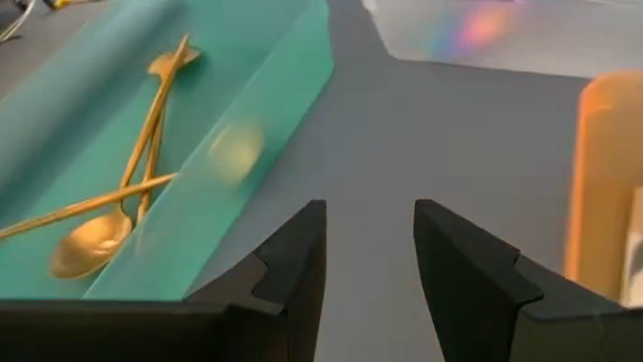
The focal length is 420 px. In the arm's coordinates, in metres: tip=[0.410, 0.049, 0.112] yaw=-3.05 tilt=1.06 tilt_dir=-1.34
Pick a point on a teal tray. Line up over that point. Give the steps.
Teal tray: at (39, 157)
Spot straight below the gripper: (412, 341)
Offset right in the image: about -0.261 m
Offset up in the image: about 0.138 m
Image right, in the arm's axes = (cos(yaw), sin(yaw)) = (cos(-3.05), sin(-3.05)) = (-0.996, -0.091)
Image up, in the arm's axes = (-sin(yaw), cos(yaw)) = (0.091, -0.996)
Move = offset right * image right + offset up * image up = -0.261 * (-0.996, -0.091) + 0.138 * (0.091, -0.996) = (0.273, -0.114) m
New position = tip + move = (0.410, 0.049) + (0.273, -0.114) = (0.683, -0.065) m
Distance to move = sqrt(0.273^2 + (-0.114)^2) = 0.296 m
Lined up before moving (within 0.02 m)? 0.296 >= 0.02, so no
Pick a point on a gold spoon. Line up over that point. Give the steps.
Gold spoon: at (88, 247)
Spot straight below the gripper: (412, 341)
Offset right in the image: about -0.191 m
Offset up in the image: about 0.061 m
Image right, in the arm's axes = (cos(yaw), sin(yaw)) = (cos(-3.05), sin(-3.05)) = (-0.996, -0.091)
Image up, in the arm's axes = (-sin(yaw), cos(yaw)) = (0.091, -0.996)
Move = offset right * image right + offset up * image up = -0.191 * (-0.996, -0.091) + 0.061 * (0.091, -0.996) = (0.196, -0.043) m
New position = tip + move = (0.410, 0.049) + (0.196, -0.043) = (0.606, 0.006) m
Distance to move = sqrt(0.196^2 + (-0.043)^2) = 0.201 m
Lined up before moving (within 0.02 m)? 0.201 >= 0.02, so no
